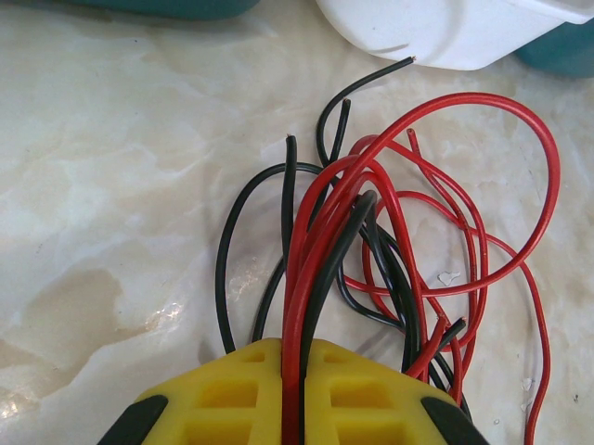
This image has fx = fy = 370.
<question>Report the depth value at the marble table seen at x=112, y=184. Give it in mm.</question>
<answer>119 millimeters</answer>
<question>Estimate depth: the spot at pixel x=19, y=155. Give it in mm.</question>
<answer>109 millimeters</answer>
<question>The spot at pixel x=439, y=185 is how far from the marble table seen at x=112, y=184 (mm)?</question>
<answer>151 millimeters</answer>
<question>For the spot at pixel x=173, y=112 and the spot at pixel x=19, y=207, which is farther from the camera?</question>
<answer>The spot at pixel x=173, y=112</answer>
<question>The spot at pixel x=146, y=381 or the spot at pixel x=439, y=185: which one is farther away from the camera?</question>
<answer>The spot at pixel x=439, y=185</answer>
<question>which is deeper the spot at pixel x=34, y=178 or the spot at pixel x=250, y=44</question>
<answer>The spot at pixel x=250, y=44</answer>
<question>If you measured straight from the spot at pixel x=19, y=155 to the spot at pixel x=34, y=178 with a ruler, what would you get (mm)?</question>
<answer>8 millimeters</answer>
